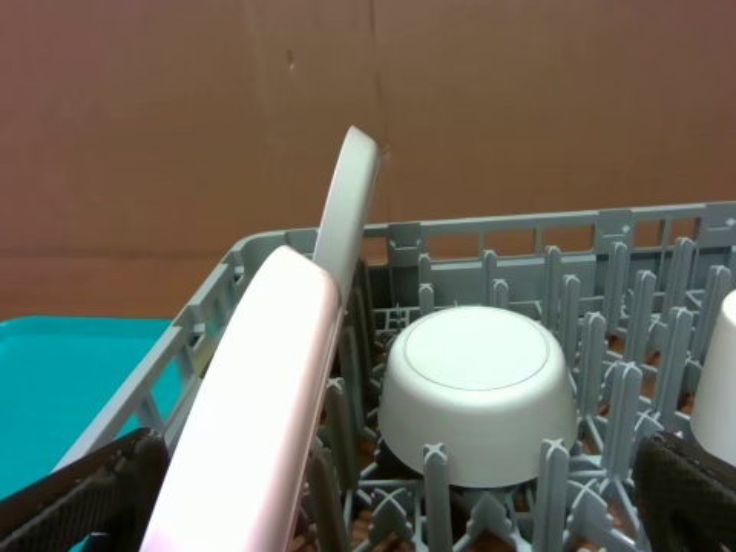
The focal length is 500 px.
The pinkish plate near [246, 400] is at a depth of 10.9 cm.
Between pixel [339, 141] and the bowl near [474, 382], the greater distance from the camera belongs to pixel [339, 141].
The pinkish plate near [246, 400] lies at a distance from the bowl near [474, 382] of about 16.3 cm.
Of pixel [399, 167] and pixel [362, 161], the more remote from the camera is pixel [399, 167].
Measured point to point, pixel [658, 506] and pixel [399, 167] are 54.0 cm apart.
